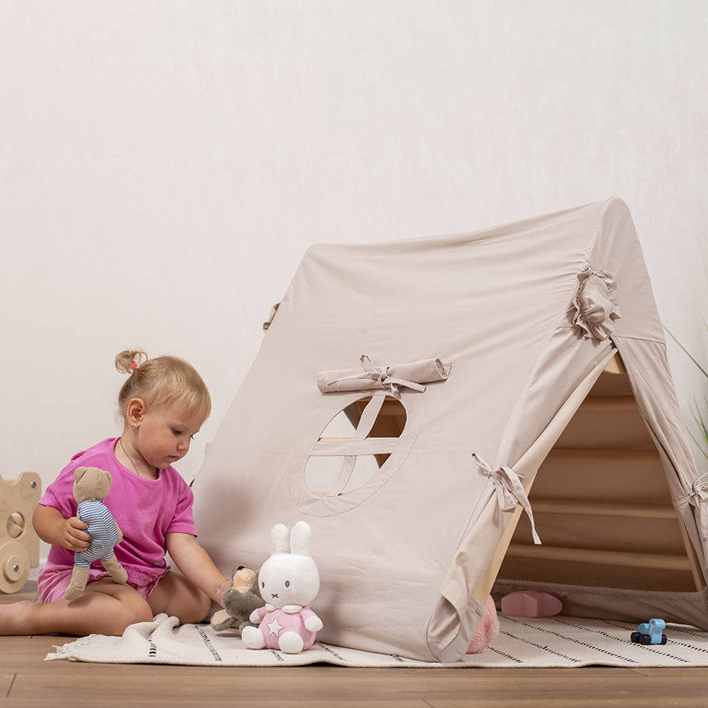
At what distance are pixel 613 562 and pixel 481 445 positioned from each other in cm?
52

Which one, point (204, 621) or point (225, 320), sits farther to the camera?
point (225, 320)

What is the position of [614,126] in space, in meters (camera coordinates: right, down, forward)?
(0.91, -0.79, 2.94)

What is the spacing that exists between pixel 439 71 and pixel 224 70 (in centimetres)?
71

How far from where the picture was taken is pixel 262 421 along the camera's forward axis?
5.47 feet

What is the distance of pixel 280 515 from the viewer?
1.49 meters

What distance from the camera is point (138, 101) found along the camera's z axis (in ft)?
8.08

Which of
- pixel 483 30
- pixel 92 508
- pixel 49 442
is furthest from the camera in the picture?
pixel 483 30

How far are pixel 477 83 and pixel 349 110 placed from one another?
18.4 inches

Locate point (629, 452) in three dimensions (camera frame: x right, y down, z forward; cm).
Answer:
(51, 18, 156)

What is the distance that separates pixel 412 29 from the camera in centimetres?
275

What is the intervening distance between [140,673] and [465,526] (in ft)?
1.57

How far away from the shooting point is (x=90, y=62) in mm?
2444

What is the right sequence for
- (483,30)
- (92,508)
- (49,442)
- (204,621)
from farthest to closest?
1. (483,30)
2. (49,442)
3. (204,621)
4. (92,508)

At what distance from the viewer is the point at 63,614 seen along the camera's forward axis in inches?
50.9

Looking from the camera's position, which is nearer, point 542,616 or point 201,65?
point 542,616

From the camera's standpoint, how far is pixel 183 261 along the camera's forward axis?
8.04ft

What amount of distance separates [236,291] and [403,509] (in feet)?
4.33

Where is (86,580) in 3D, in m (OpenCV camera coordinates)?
(-0.41, 0.35, 1.28)

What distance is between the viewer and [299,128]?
2.60 m

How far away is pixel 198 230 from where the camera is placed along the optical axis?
247 cm

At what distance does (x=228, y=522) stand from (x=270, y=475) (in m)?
0.12

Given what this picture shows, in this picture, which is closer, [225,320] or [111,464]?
[111,464]
